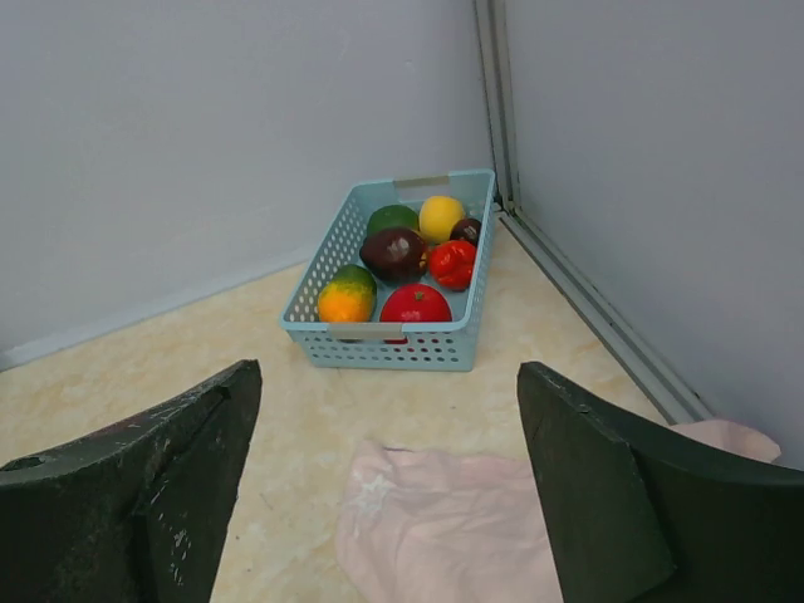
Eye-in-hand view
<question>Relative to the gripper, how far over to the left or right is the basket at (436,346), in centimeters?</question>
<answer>right: 3.9cm</answer>
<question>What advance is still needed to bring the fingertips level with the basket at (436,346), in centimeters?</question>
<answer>20.6cm</answer>
